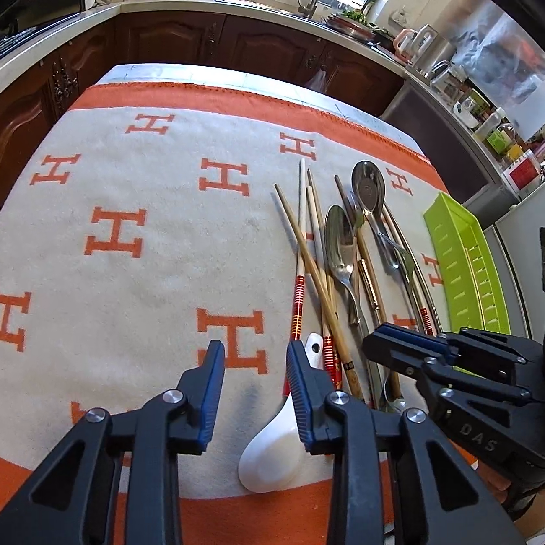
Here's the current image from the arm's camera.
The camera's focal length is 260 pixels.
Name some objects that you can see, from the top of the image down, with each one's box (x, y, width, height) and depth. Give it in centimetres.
- wooden chopstick: [283, 157, 24, 239]; 19.3 cm
- metal spoon: [351, 161, 49, 111]; 25.1 cm
- wooden chopstick: [307, 169, 35, 220]; 17.6 cm
- wooden chopstick: [334, 174, 53, 151]; 20.7 cm
- wooden chopstick: [274, 184, 89, 215]; 17.3 cm
- wooden chopstick: [307, 188, 29, 198]; 17.8 cm
- metal spoon: [324, 205, 58, 203]; 19.7 cm
- wooden chopstick: [384, 205, 58, 128]; 26.4 cm
- wooden chopstick: [383, 206, 50, 129]; 23.0 cm
- white ceramic spoon: [238, 333, 85, 160]; 12.8 cm
- metal spoon: [383, 370, 24, 43]; 16.9 cm

